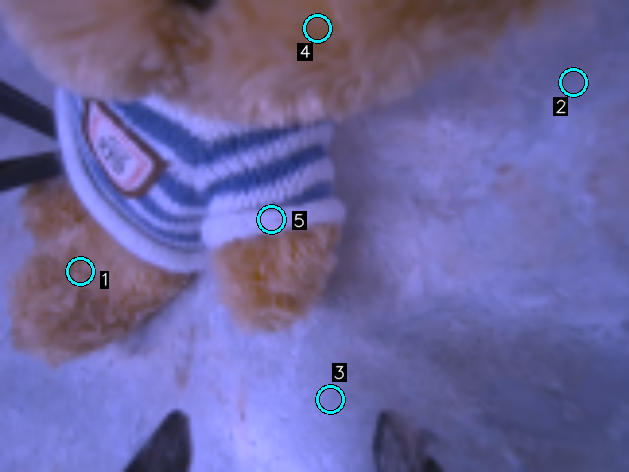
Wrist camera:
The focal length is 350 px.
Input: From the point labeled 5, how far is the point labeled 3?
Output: Estimated: 7.8 cm.
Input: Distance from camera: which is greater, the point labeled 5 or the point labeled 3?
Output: My answer is the point labeled 3.
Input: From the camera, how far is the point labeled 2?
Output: Roughly 14.2 cm from the viewpoint.
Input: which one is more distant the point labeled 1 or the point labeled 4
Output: Farther: the point labeled 1
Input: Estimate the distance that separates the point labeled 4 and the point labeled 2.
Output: Around 12.1 cm.
